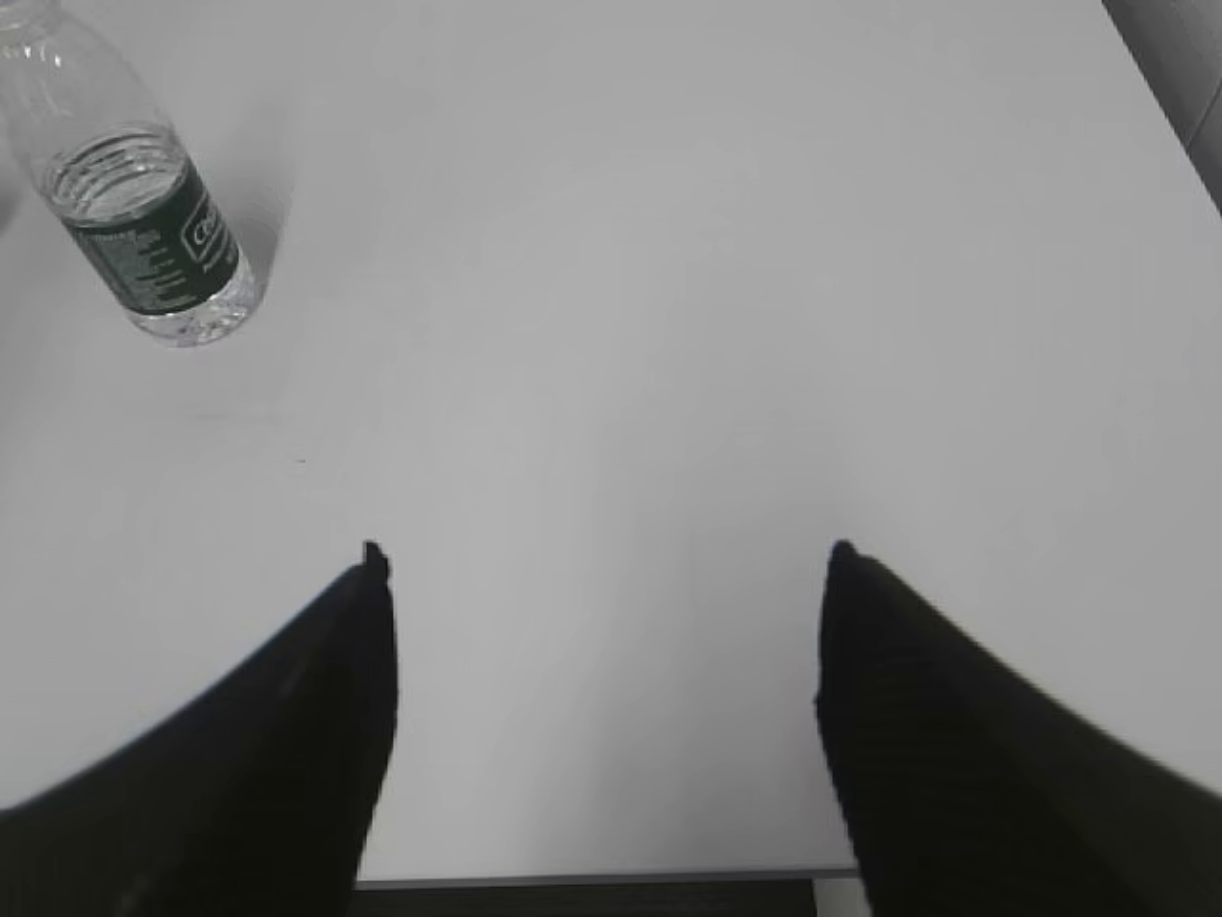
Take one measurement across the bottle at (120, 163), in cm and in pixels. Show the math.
Physical span ≈ 5.9 cm
Endpoints: (56, 215), (170, 124)
Apparent span = √((170 - 56)² + (215 - 124)²) = 146 px
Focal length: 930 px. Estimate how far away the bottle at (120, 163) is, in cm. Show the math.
Depth = focal length · physical span / apparent span = 930 · 5.9 / 146 = 37.6 cm
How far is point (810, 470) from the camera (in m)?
0.408
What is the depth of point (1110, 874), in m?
0.059
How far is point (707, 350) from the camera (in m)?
0.449
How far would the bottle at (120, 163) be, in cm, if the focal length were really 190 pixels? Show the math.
Depth = focal length · physical span / apparent span = 190 · 5.9 / 146 = 7.7 cm
